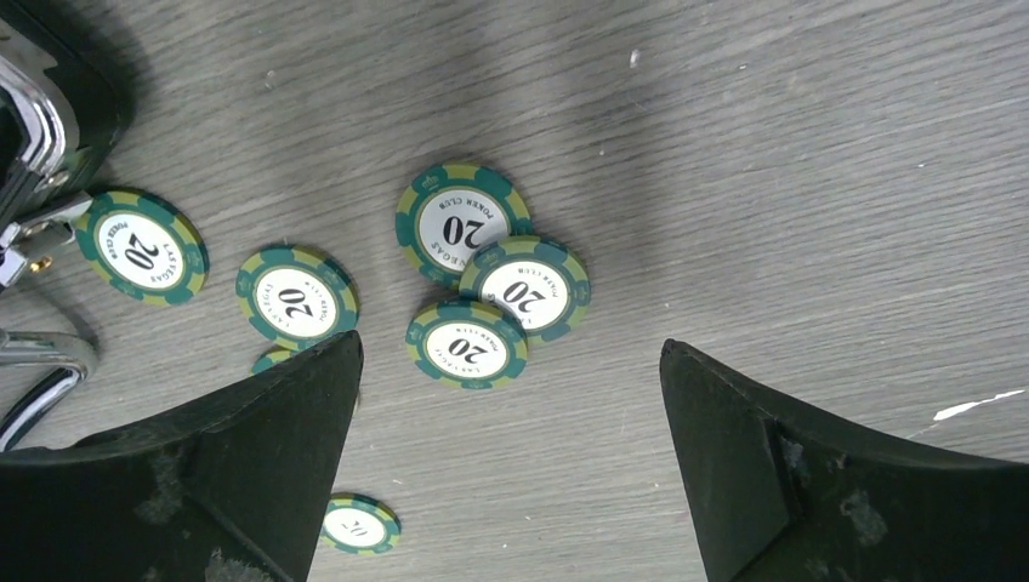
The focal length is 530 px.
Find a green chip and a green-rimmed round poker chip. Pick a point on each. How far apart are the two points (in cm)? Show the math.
Green chip: pixel (466, 338), depth ≈ 17.0 cm
Green-rimmed round poker chip: pixel (294, 285), depth ≈ 16.7 cm
Gap across the image ≈ 5.7 cm
Depth gap = 17.0 − 16.7 = 0.3 cm
Total distance = √(gap across the image² + depth gap²) = √(5.7² + 0.3²) = 5.7 cm
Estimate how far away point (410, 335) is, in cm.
17.1
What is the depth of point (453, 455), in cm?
20.6
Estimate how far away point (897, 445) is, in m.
0.076
